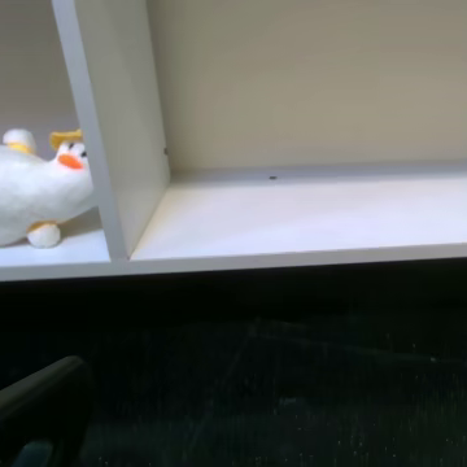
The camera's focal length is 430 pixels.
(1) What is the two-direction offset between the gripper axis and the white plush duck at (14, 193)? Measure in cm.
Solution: Left by 20.3 centimetres; down by 4.2 centimetres.
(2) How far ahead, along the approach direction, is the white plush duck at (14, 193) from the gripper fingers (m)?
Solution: 0.203 metres.
